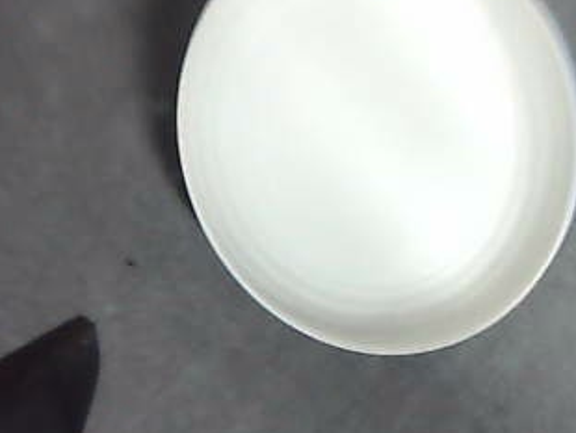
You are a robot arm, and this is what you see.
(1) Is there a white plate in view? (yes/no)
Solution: yes
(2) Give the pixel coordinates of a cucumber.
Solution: This photo doesn't show any cucumber.
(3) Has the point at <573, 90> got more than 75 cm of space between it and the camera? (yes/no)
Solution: no
